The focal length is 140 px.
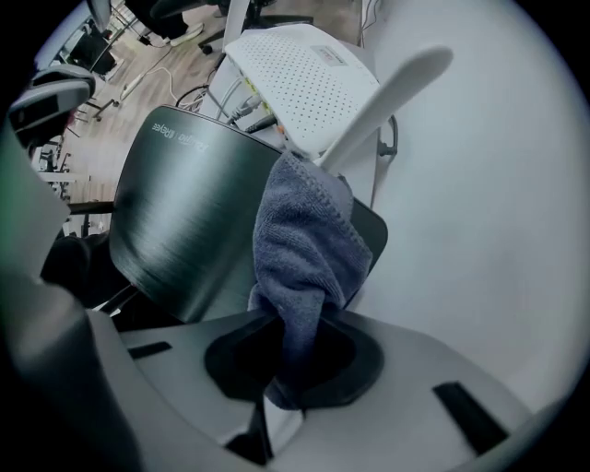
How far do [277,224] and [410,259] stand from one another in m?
0.141

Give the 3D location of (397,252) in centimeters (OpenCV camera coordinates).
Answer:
(11.8, 1.9, 14.5)

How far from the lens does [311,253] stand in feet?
0.294

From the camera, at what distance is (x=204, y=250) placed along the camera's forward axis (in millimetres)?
91

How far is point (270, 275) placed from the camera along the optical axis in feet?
0.292

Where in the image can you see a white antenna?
(388, 100)

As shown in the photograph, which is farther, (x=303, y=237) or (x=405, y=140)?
(x=405, y=140)

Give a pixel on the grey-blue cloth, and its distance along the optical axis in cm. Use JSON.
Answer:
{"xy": [303, 241], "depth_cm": 9.0}

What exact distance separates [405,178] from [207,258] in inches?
9.04

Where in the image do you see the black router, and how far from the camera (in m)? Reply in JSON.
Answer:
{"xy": [183, 213], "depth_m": 0.085}

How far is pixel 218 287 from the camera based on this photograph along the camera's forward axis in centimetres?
9.6

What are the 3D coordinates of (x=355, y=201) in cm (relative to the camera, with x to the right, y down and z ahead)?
(4.1, -2.5, 9.5)

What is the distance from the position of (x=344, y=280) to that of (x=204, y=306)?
0.117 m

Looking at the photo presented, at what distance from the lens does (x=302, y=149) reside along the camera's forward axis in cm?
10.2

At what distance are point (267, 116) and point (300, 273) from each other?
13.1cm

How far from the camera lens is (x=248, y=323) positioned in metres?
0.068

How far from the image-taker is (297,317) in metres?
0.079

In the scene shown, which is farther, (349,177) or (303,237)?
(349,177)

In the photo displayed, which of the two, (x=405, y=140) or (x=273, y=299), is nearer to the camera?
(x=273, y=299)

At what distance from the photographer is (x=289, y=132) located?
96 millimetres
